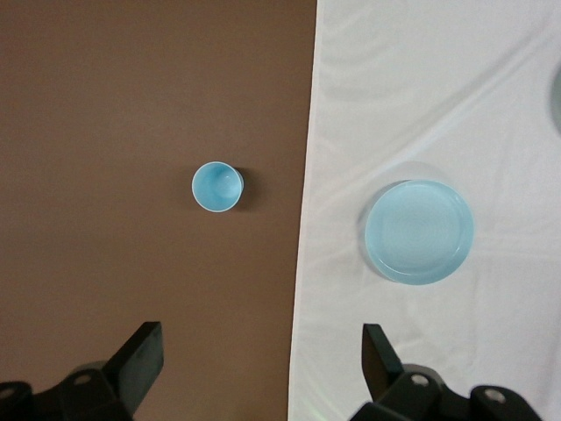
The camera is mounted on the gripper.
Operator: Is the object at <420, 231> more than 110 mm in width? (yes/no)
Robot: Yes.
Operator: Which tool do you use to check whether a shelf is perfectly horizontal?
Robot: A spirit level
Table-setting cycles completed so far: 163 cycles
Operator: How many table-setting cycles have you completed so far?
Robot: 163 cycles
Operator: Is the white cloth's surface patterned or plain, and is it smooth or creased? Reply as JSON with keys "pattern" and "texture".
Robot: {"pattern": "plain", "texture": "creased"}
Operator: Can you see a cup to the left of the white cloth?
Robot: Yes, a blue one.
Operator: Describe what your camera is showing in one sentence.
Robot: A small blue cup stands on a brown surface beside a white cloth holding a round light-blue dish, with black gripper fingers at the bottom and part of another rounded item at the right edge.
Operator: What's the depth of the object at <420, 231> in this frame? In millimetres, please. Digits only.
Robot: 589
